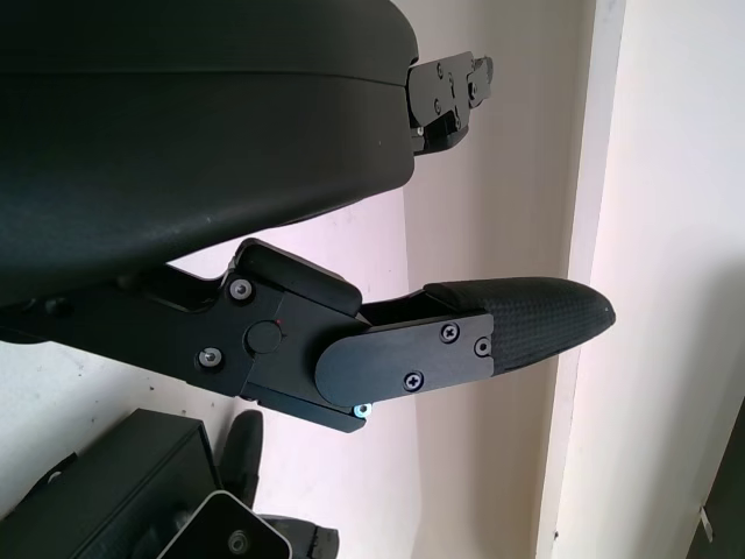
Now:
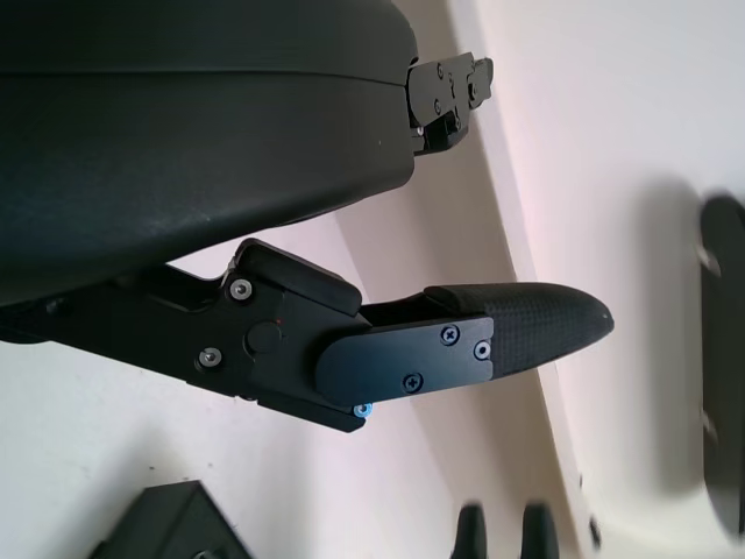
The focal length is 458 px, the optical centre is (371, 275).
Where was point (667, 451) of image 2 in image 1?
[650, 537]
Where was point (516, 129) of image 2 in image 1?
[611, 157]
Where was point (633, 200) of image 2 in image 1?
[709, 269]
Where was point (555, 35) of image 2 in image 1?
[690, 67]
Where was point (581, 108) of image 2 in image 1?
[688, 155]
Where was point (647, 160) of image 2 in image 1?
[740, 230]
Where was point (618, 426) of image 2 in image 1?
[608, 496]
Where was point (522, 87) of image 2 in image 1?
[633, 114]
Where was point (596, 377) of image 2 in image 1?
[603, 440]
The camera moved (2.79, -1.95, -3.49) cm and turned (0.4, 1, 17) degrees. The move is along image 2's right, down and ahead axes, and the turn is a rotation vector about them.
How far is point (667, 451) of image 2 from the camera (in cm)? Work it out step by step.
Same point in image 1: (650, 537)
Lens distortion: small
Without the rotation = (650, 537) rotated by (-0.4, -1, -17) degrees = (704, 447)
Disparity in x = 704 - 667 = 37 px
Pixels from centre = 704 - 371 = 333 px
Depth = (focal length * move right - pixels from centre * move ahead) / disparity = (458 * 2.79 - 333 * (-3.49)) / 37 = (1277.82 - (-1162.17)) / 37 = 2439.99 / 37 = 65.9 cm
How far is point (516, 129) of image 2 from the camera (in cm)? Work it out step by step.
Same point in image 1: (611, 157)
Lens distortion: small
Without the rotation = (611, 157) rotated by (-0.4, -1, -17) degrees = (557, 98)
Disparity in x = 557 - 516 = 41 px
Pixels from centre = 557 - 371 = 186 px
Depth = (focal length * move right - pixels from centre * move ahead) / disparity = (458 * 2.79 - 186 * (-3.49)) / 41 = (1277.82 - (-649.14)) / 41 = 1926.96 / 41 = 47.0 cm
